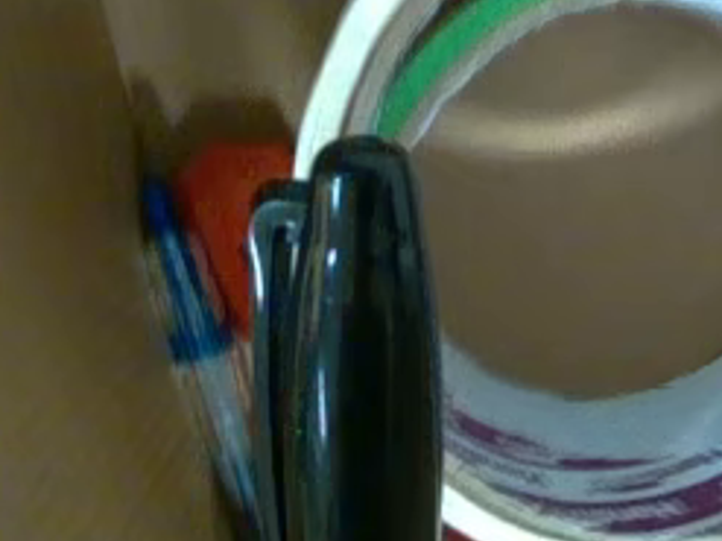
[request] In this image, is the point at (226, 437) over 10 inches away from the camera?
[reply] No
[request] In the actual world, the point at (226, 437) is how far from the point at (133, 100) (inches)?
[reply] 2.7
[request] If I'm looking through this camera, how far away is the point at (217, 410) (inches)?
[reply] 7.3
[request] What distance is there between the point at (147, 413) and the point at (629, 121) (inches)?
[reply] 4.0
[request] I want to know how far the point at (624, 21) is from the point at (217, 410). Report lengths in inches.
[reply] 4.1
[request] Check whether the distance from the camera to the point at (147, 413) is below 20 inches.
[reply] Yes
